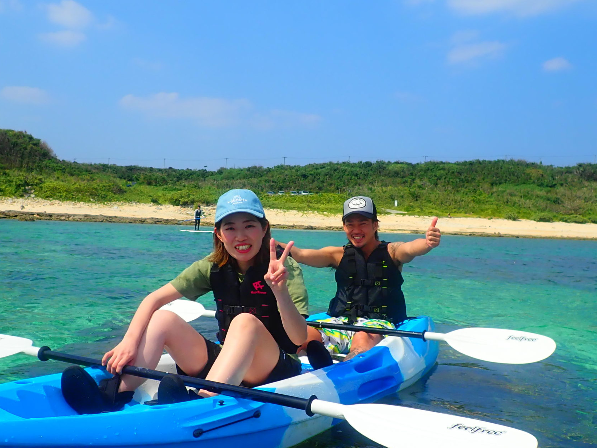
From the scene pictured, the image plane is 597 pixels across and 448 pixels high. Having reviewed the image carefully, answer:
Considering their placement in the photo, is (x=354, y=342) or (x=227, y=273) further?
(x=354, y=342)

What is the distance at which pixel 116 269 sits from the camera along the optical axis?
38.3ft

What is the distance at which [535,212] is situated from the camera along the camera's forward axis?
30.8m

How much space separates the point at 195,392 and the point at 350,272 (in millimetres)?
2145

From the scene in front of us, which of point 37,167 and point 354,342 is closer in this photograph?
point 354,342

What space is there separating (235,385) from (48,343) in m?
3.83

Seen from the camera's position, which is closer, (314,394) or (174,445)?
(174,445)

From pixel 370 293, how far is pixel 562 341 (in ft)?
11.7

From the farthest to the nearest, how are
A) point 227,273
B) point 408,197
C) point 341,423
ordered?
point 408,197, point 341,423, point 227,273

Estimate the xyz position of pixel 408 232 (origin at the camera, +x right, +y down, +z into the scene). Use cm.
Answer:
(450, 36, 2400)

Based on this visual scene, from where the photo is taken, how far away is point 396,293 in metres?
4.80

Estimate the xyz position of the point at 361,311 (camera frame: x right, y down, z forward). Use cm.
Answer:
(52, 73, 481)

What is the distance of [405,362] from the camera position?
4596 millimetres

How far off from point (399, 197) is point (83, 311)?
26.8 metres

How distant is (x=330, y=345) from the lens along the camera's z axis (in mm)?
4512

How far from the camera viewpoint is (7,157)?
3592 centimetres

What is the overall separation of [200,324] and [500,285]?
22.8ft

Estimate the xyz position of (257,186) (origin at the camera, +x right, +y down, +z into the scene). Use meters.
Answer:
(-2.78, -2.52, 38.97)

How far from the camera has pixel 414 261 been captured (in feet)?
55.0

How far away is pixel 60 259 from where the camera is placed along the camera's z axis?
12750mm

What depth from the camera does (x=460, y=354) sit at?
6.23 meters

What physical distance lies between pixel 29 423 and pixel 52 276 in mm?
8820

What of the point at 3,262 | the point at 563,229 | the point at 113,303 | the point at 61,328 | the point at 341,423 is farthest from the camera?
the point at 563,229
